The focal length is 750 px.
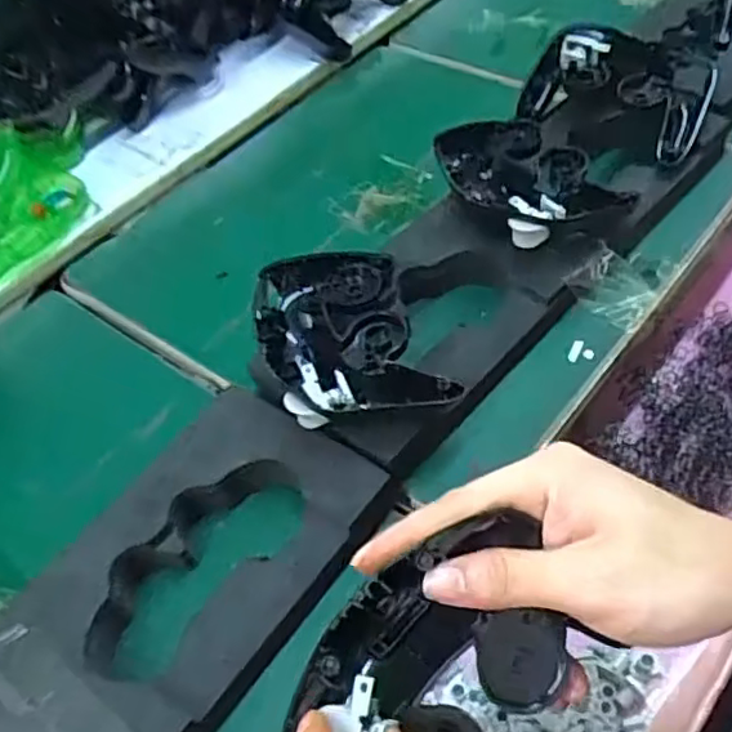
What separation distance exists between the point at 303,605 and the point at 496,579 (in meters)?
0.153

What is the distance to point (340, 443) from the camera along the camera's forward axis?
1.443ft

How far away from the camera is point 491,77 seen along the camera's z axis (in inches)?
28.62

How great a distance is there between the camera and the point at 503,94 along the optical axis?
0.708 meters

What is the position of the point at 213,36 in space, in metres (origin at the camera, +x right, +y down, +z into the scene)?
(-0.145, -0.320, 0.790)

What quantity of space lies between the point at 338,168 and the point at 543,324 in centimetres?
26.7

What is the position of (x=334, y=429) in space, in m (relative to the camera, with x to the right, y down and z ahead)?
(-0.016, 0.040, 0.446)

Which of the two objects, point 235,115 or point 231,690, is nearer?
point 231,690

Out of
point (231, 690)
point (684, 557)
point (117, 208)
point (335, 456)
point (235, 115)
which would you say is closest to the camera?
point (684, 557)

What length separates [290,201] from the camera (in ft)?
2.133

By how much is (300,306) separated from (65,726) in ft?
0.864

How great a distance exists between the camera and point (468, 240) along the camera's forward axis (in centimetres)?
53.0

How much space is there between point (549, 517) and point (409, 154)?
1.524 ft

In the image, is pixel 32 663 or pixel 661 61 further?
pixel 661 61

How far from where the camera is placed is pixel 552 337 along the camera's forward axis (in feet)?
1.610

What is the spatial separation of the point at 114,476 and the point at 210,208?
0.838ft

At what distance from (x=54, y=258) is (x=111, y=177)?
111 mm

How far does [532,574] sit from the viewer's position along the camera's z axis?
269mm

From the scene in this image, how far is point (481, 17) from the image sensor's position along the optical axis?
0.785m

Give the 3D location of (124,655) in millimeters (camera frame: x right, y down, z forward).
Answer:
(-128, 157, 410)

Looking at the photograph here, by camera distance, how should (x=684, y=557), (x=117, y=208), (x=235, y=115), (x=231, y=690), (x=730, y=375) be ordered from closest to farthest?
(x=684, y=557), (x=231, y=690), (x=730, y=375), (x=117, y=208), (x=235, y=115)

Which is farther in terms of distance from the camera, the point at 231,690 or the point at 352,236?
the point at 352,236

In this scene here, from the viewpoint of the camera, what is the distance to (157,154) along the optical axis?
71.2 centimetres
